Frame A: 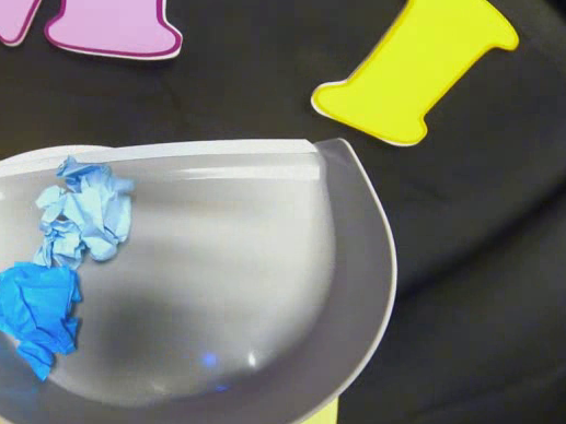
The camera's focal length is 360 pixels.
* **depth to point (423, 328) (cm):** 65.7
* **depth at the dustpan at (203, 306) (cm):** 12.9
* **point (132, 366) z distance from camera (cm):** 11.1
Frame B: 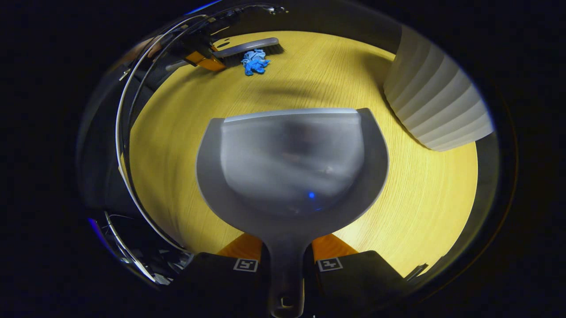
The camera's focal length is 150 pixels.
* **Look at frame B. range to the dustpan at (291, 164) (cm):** 14.1
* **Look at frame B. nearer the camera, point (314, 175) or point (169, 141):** point (314, 175)
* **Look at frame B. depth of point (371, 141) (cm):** 12.3
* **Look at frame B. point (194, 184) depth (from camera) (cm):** 17.4
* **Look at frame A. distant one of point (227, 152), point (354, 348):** point (227, 152)
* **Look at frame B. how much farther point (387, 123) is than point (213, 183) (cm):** 3.0
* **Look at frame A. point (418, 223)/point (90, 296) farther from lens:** point (418, 223)
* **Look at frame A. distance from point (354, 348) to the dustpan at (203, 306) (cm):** 6.1
